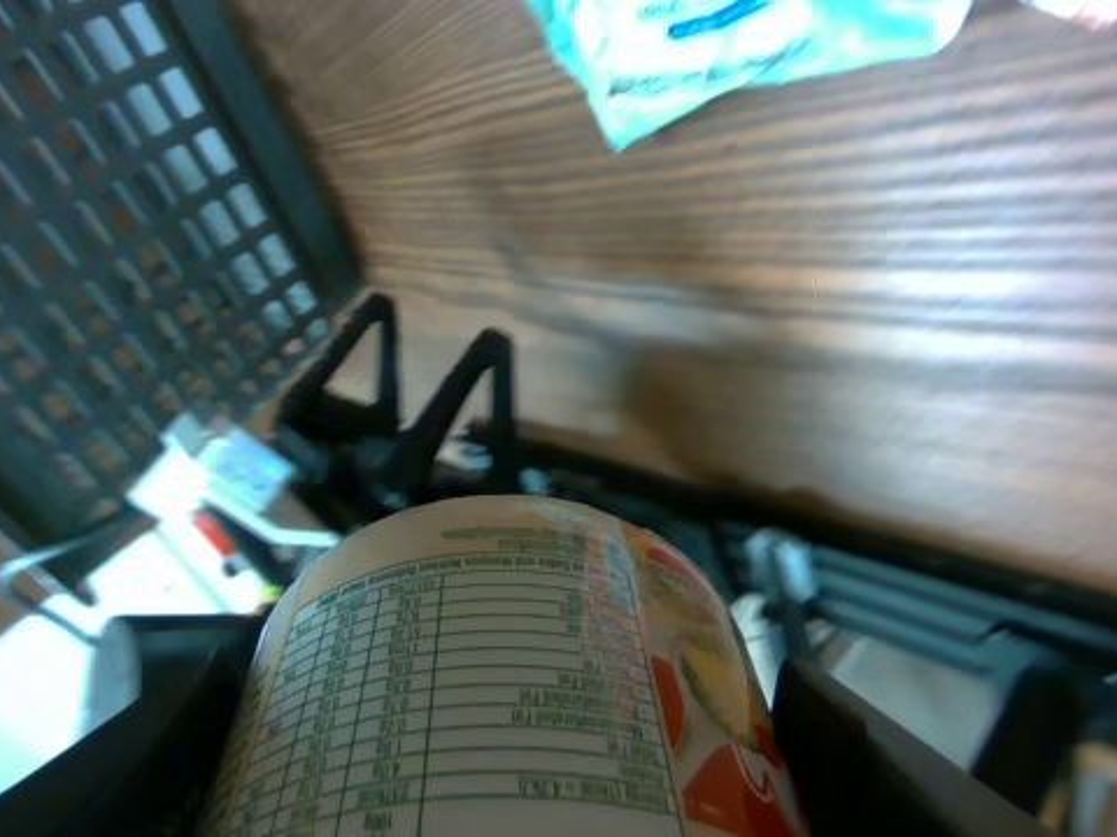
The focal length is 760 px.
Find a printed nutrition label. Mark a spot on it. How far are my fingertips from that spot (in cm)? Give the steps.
Where the fingertips would meet: pixel (505, 693), depth: about 9.5 cm
Printed nutrition label: pixel (454, 710), depth: about 6.6 cm
Forward = object depth - fingertip depth = 6.6 - 9.5 = -2.9 cm
Right of the fingertips: about -0.4 cm
Down from the fingertips: about -0.9 cm
Total distance = sqrt(forward^2 + right^2 + down^2) = sqrt((-2.9)^2 + (-0.4)^2 + (-0.9)^2) = 3.1 cm
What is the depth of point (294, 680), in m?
0.076
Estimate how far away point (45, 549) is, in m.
0.418
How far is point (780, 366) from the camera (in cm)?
31.1
